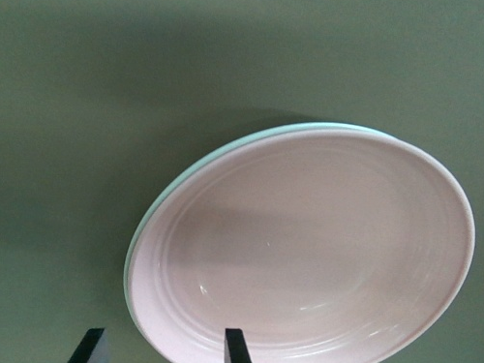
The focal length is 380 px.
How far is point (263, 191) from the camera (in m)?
0.211
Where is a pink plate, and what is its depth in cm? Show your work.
Location: (318, 238)
Edges: (128, 254), (471, 254)
Span in pixels = 471 − 128 = 343 px
Actual span ≈ 21.3 cm
Depth = focal length × actual span / span in pixels = 380 × 21.3 / 343 = 23.6 cm
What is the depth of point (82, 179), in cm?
20.7
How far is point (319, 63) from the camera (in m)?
0.185
